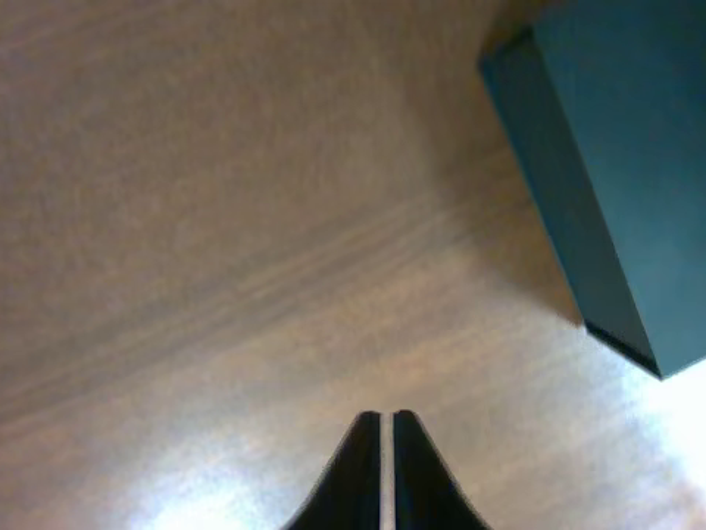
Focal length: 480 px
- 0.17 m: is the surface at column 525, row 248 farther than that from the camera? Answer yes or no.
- Yes
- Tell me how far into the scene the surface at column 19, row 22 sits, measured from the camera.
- 0.266 m
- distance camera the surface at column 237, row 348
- 0.302 m
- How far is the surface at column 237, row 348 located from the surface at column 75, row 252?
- 0.108 m
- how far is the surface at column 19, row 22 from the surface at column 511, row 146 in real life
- 0.277 m
